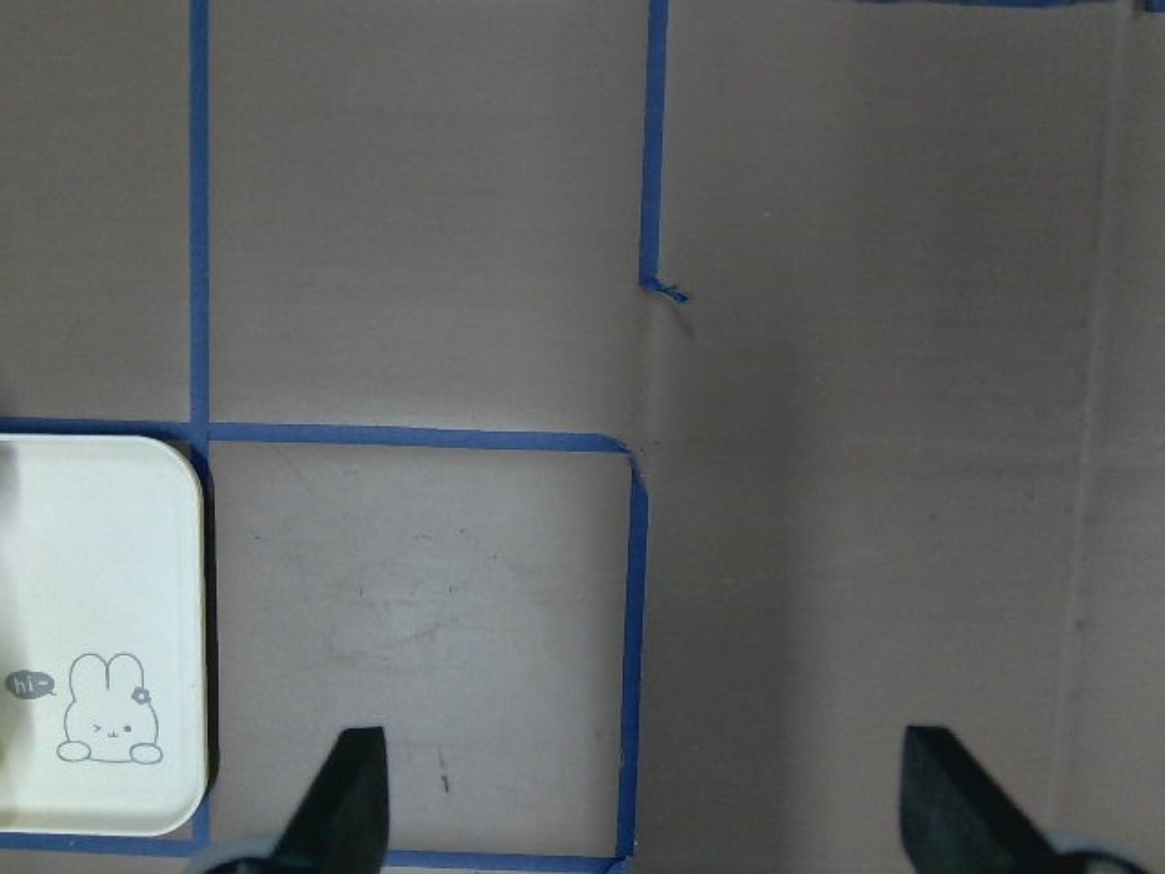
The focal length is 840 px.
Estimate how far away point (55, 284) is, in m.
0.455
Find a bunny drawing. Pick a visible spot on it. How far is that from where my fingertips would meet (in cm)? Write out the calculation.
Where the fingertips would meet: at (652, 743), depth ≈ 16.0 cm
Bunny drawing: at (108, 711), depth ≈ 47.2 cm
Ahead = object depth − fingertip depth = 47.2 − 16.0 = 31.2 cm
Right of the fingertips ≈ -28.1 cm
Down from the fingertips ≈ 9.4 cm
Straight-line distance = √(ahead² + right² + down²) = √(31.2² + (-28.1)² + 9.4²) = 43.0 cm
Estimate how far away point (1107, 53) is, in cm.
44.0
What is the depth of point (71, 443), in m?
0.460
